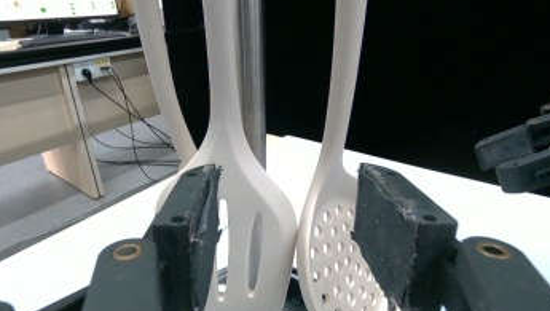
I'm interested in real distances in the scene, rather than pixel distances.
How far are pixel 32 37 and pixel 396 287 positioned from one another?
2.13 meters

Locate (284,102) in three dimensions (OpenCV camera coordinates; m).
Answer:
(0.039, -0.224, 1.497)

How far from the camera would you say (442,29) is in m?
1.06

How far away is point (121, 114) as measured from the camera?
172.4 cm

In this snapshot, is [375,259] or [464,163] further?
[464,163]

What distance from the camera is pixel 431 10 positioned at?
3.480 feet

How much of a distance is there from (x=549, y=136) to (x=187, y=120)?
1482 millimetres

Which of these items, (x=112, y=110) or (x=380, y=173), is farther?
(x=112, y=110)

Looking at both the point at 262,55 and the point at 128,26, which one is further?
the point at 128,26

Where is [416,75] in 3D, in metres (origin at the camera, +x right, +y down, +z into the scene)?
(0.458, -0.258, 1.147)

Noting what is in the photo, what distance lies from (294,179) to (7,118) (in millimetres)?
1378

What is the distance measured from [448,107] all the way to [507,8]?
11.85 inches

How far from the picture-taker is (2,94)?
1305 mm

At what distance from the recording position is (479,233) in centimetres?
42.1

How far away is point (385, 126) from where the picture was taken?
1.27 metres

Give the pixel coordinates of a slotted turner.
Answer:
(244, 238)

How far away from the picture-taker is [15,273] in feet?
1.22

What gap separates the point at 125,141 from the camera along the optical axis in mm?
2359
